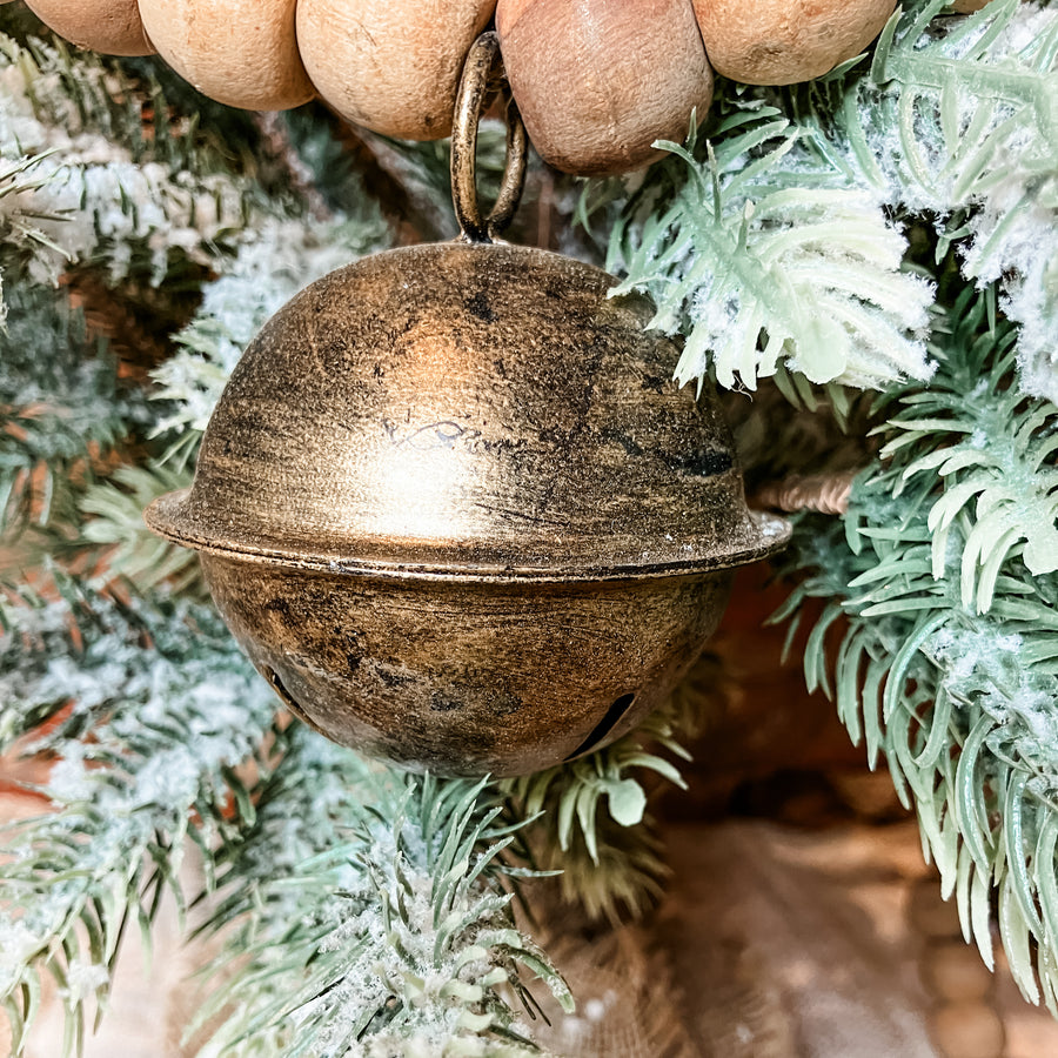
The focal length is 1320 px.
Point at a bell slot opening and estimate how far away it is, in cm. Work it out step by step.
Position in the image: (604, 725)
Opposite edges: (571, 759), (634, 694)
Span in the image = √((634 - 571)² + (759 - 694)²) = 91 px
True span ≈ 1.0 cm
Depth = focal length · true span / span in the image = 1320 · 1.0 / 91 = 14.5 cm
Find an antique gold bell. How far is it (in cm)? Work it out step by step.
Position in the image: (469, 500)
Opposite edges: (475, 47), (534, 770)
Span in the image = √((534 - 475)² + (770 - 47)²) = 725 px
True span ≈ 7.6 cm
Depth = focal length · true span / span in the image = 1320 · 7.6 / 725 = 13.8 cm
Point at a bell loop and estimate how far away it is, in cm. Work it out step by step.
Position in the image: (466, 145)
Opposite edges: (484, 34), (484, 241)
Span in the image = 241 - 34 = 207 px
True span ≈ 2.4 cm
Depth = focal length · true span / span in the image = 1320 · 2.4 / 207 = 15.3 cm
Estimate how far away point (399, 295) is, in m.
0.140
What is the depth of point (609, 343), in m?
0.140
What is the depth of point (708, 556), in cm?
13.8
